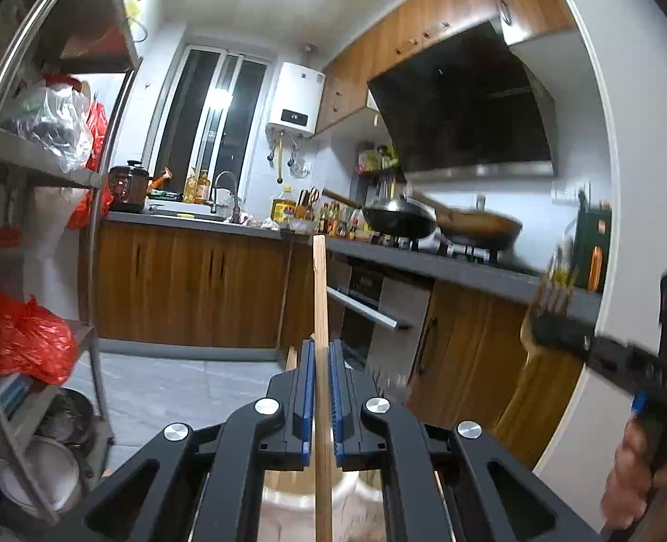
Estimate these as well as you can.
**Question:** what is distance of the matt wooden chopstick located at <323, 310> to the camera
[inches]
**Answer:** 5.7 in.

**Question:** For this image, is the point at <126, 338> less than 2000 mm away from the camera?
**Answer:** Yes.

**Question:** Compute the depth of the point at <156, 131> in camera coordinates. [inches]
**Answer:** 66.2 in.

